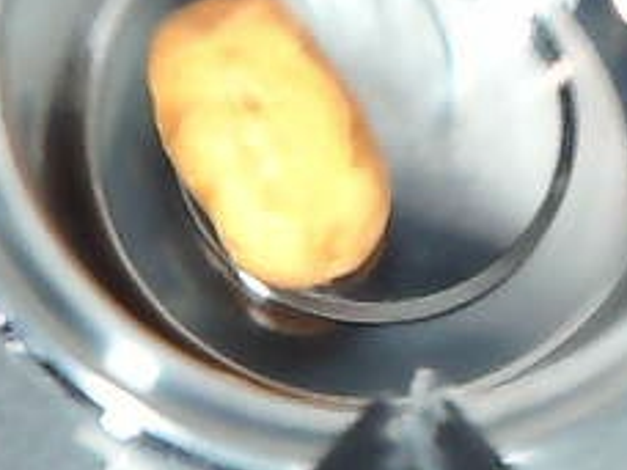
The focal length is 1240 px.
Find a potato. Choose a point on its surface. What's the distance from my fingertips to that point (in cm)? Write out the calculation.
Where the fingertips would meet: at (422, 424), depth ≈ 13.4 cm
Potato: at (270, 147), depth ≈ 34.3 cm
Ahead = object depth − fingertip depth = 34.3 − 13.4 = 20.9 cm
Right of the fingertips ≈ -4.2 cm
Down from the fingertips ≈ -3.7 cm
Distance = √(ahead² + right² + down²) = √(20.9² + (-4.2)² + (-3.7)²) = 21.6 cm
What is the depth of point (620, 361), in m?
0.31
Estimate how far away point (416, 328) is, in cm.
41.2
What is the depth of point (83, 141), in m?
0.38
